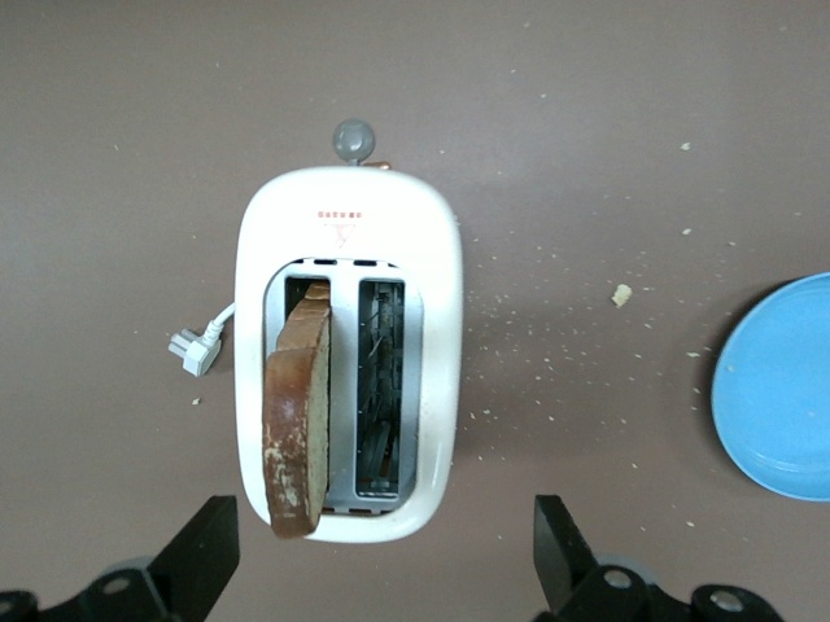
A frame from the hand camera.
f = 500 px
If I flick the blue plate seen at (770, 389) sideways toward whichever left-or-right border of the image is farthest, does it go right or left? left
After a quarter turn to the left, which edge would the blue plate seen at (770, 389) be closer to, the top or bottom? top
